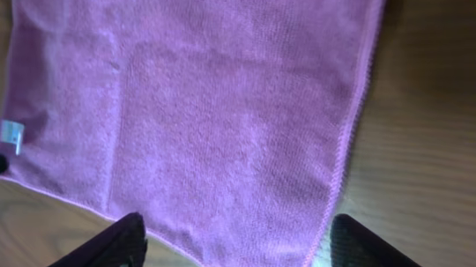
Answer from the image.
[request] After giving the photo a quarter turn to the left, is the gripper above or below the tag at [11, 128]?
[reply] above
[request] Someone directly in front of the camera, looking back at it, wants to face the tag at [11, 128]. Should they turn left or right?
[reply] right
